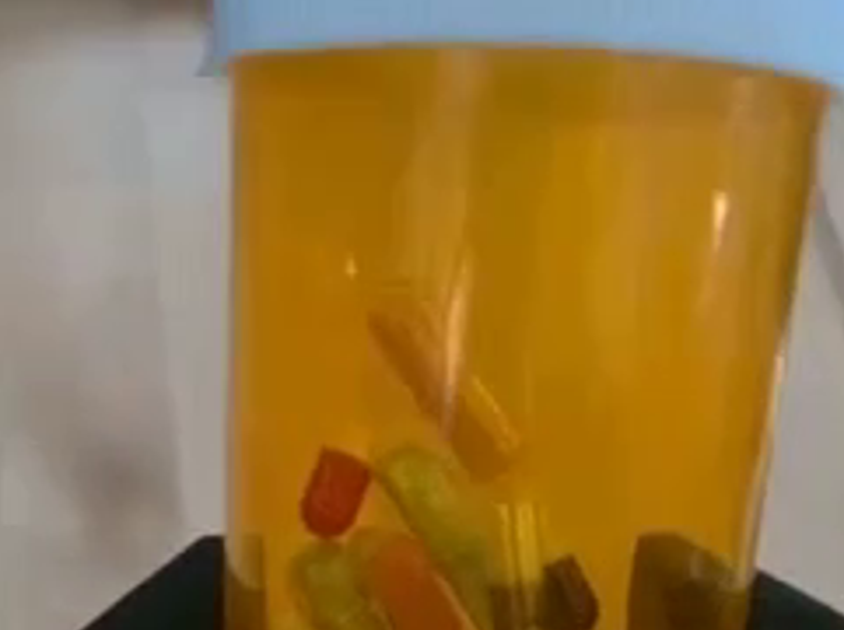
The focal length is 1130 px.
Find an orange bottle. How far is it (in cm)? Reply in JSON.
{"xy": [520, 428], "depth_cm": 7.0}
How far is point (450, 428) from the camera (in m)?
0.07
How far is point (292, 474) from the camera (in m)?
0.08
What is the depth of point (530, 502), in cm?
7.1
